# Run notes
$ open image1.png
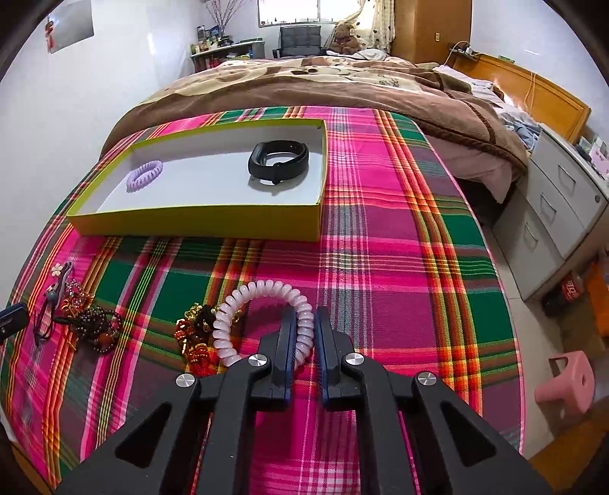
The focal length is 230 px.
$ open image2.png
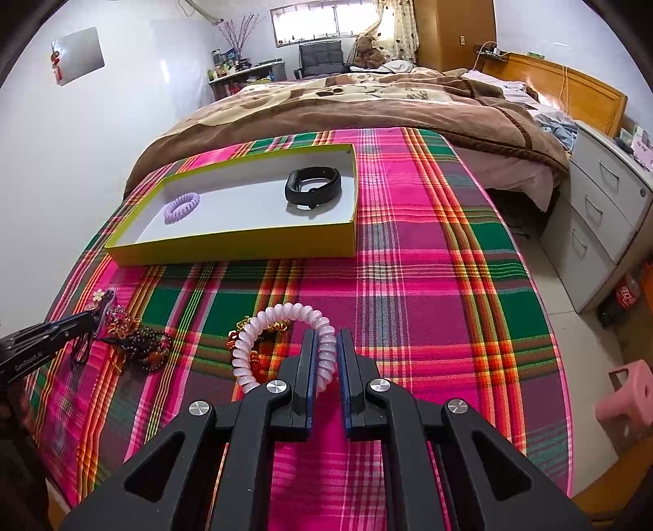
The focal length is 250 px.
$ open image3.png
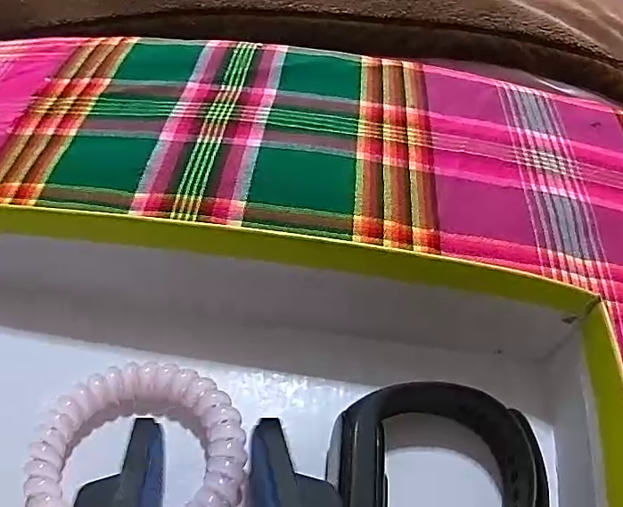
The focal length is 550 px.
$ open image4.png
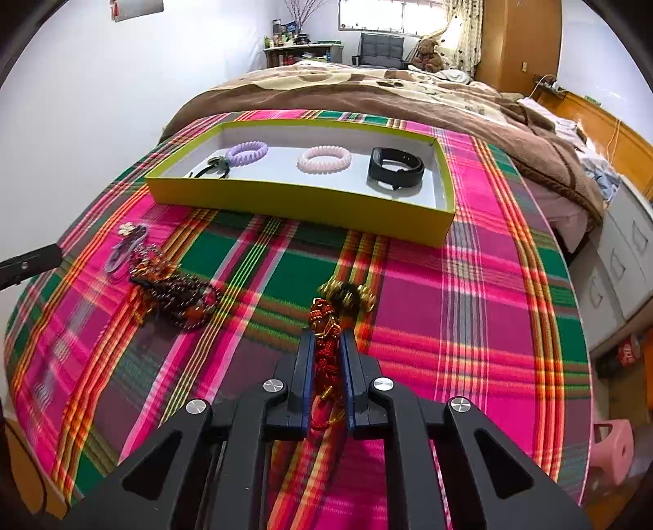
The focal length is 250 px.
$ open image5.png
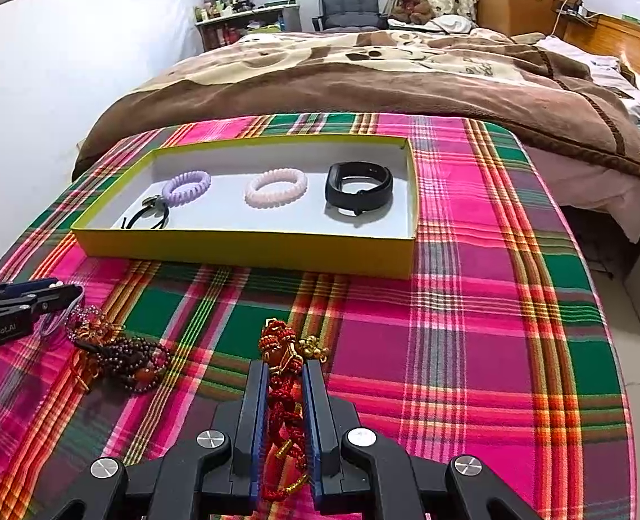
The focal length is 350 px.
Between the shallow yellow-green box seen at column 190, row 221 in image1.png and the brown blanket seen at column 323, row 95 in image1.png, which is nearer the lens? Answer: It's the shallow yellow-green box.
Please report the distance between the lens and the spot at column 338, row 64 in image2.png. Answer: The depth is 75.8 inches.
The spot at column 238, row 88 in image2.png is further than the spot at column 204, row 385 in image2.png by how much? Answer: The spot at column 238, row 88 in image2.png is farther by 75.4 inches.
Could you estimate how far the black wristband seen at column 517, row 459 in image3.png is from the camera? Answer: 4.9 inches.
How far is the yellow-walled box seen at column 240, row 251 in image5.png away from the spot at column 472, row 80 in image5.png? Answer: That's roughly 35.3 inches.
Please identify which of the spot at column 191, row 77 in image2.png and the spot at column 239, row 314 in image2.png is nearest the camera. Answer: The spot at column 239, row 314 in image2.png is closest.
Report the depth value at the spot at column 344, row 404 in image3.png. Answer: Approximately 5.6 inches.
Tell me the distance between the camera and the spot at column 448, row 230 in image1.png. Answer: Looks like 6.4 inches.
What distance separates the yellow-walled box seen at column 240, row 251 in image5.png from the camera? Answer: About 8.8 inches from the camera.
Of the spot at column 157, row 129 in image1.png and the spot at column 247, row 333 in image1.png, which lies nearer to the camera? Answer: Looks like the spot at column 247, row 333 in image1.png.
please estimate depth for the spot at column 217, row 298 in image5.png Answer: The depth is 8.6 inches.
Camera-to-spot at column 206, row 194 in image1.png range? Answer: Its depth is about 7.8 inches.
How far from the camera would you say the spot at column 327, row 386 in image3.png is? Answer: It's 5.7 inches away.
